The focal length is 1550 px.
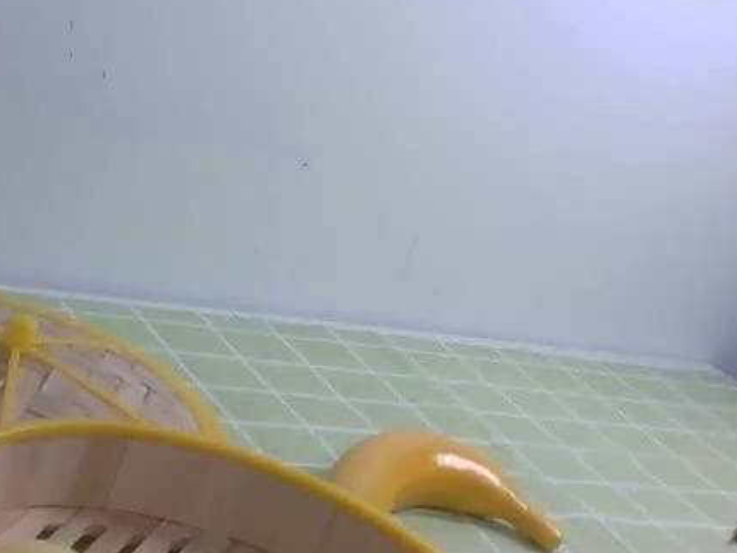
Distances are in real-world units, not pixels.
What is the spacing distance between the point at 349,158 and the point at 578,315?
0.861 ft

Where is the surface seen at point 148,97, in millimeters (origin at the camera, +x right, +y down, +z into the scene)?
(-123, -101, 863)

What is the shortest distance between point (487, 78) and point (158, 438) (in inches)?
18.13

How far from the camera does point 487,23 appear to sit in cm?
97.2

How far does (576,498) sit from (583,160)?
0.898ft

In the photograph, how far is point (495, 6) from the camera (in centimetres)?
97.0

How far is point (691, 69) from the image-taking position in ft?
3.573

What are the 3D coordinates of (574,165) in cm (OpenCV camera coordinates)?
(13.7, -7.5, 107.1)

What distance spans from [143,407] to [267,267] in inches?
10.50

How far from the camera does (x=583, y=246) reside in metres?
1.113

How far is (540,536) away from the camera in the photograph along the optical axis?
79.8 cm

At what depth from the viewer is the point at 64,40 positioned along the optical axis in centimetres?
81.9

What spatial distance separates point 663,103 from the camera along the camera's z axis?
109.0cm

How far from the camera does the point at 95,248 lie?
2.916 feet

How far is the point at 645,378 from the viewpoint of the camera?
1.165 m

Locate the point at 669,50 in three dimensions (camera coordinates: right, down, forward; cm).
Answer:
(19.8, -15.0, 106.8)

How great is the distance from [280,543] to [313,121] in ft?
1.243

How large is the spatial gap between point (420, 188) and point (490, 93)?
74 mm
